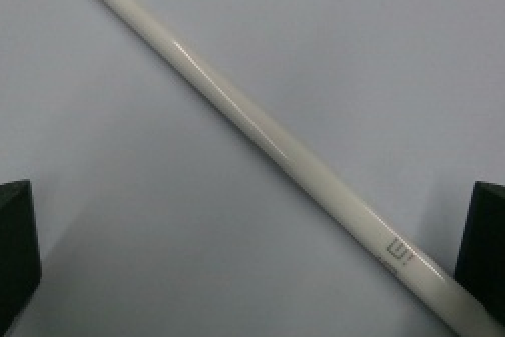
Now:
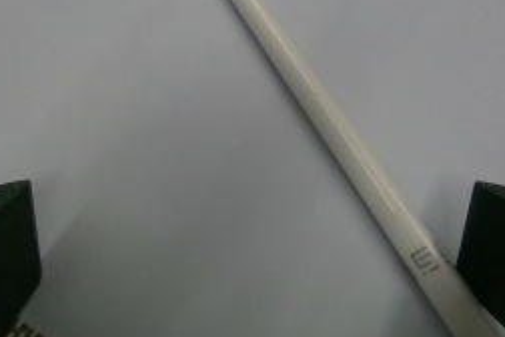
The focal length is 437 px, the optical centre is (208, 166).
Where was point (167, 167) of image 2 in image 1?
out of view
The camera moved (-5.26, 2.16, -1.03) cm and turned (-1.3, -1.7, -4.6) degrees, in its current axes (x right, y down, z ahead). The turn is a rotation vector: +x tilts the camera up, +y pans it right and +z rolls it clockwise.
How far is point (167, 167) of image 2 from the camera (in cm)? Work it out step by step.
Same point in image 1: out of view, so can't triangulate
Depth by eye ≈ 11.0 cm
